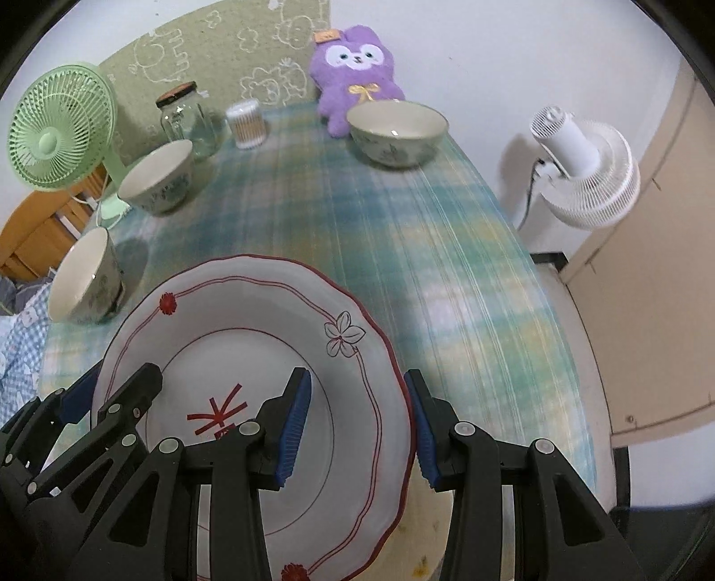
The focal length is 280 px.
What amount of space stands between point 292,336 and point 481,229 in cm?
24.4

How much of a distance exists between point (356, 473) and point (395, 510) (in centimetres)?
2.3

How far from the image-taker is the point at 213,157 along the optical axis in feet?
1.21

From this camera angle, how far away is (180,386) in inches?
5.02

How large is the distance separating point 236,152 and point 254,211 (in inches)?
6.92

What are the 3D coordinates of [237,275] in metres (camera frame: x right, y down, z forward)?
(-0.060, -0.015, 0.130)

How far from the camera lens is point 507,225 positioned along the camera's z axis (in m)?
0.28

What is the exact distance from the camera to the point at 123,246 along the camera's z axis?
289mm

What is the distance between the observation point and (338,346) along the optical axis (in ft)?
0.39

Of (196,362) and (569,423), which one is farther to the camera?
(569,423)

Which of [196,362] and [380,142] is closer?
[196,362]

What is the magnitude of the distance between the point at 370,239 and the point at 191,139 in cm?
34.4

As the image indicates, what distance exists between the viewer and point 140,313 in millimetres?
122

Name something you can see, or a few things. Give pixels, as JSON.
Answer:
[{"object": "white fan", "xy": [581, 166]}]

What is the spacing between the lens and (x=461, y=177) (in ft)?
1.04

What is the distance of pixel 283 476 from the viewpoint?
0.07 meters

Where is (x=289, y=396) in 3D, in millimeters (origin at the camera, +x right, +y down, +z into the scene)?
(-24, 34, 97)

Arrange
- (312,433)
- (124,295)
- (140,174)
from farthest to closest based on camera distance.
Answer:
(140,174) > (124,295) > (312,433)
